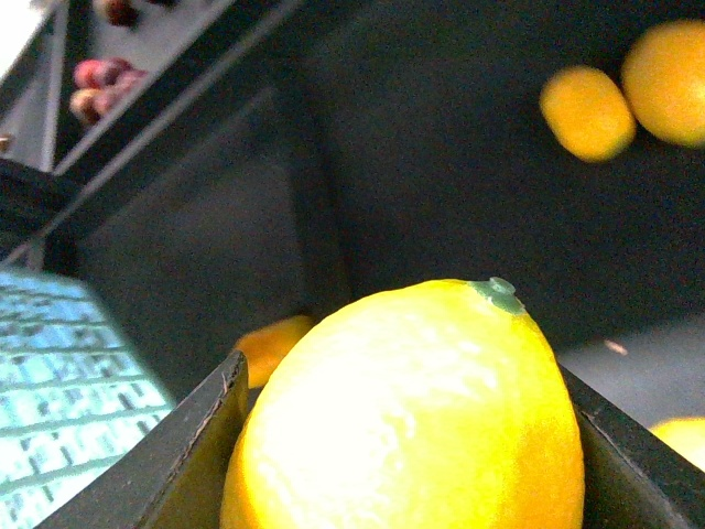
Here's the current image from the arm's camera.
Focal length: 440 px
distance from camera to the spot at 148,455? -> Approx. 6.7 cm.
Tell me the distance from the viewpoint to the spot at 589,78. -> Approx. 38.3 cm.
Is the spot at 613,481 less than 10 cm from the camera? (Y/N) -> Y.
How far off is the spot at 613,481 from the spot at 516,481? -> Approx. 1.9 cm.
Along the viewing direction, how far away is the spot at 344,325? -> Approx. 7.9 cm.
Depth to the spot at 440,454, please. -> Approx. 6.1 cm.
